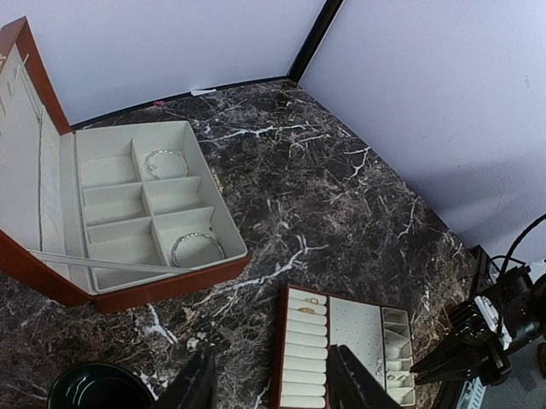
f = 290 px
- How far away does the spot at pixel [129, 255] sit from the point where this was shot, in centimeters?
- 31.9 cm.
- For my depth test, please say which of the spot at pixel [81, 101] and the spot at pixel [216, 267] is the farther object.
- The spot at pixel [81, 101].
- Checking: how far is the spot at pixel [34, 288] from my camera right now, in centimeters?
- 16.6 cm.
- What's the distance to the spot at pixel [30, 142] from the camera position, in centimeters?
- 20.9 cm.
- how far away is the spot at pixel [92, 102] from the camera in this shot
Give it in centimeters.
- 42.0 cm.
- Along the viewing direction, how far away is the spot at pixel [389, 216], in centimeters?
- 55.5 cm.
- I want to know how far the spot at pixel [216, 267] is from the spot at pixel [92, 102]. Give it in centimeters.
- 36.6 cm.
